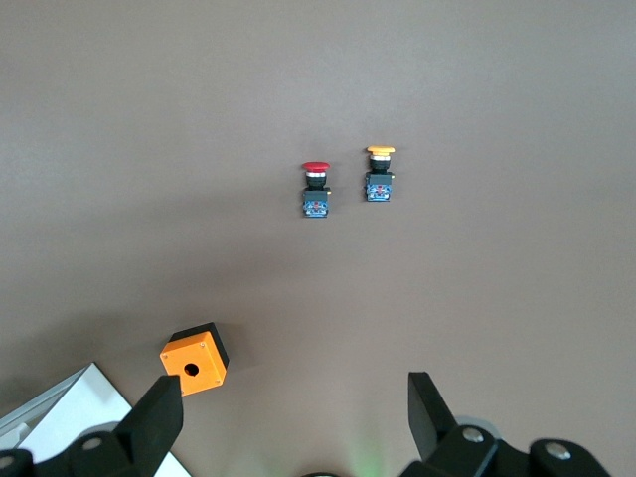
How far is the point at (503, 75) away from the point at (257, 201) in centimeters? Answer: 39.5
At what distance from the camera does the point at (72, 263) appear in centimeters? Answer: 58.2
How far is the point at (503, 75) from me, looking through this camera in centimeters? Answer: 54.0
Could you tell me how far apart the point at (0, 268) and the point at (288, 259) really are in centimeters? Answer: 43.7
